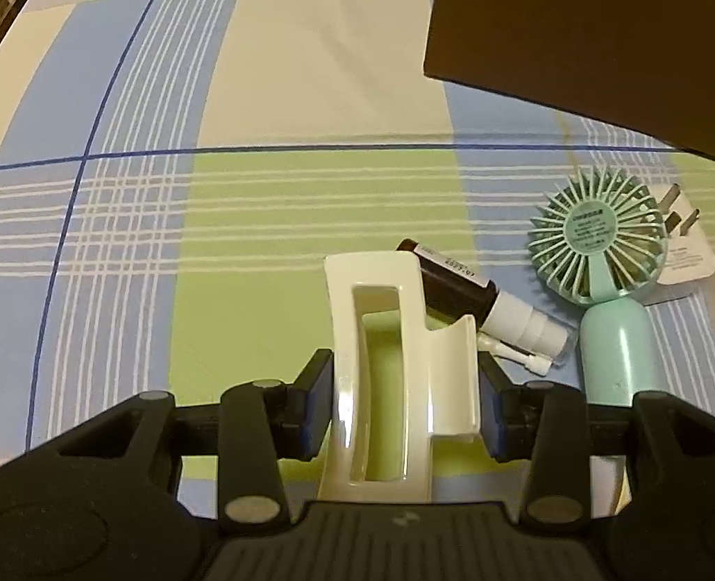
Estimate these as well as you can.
Depth-wise, of the point at (448, 361) and the point at (375, 105), the nearer is the point at (448, 361).
The distance from the camera to the point at (668, 84) comes out to 24.4 centimetres.
Of the point at (223, 184) and the point at (441, 268), the one nearer the lens is the point at (441, 268).
From the lens, the point at (366, 64) is about 30.5 centimetres away.
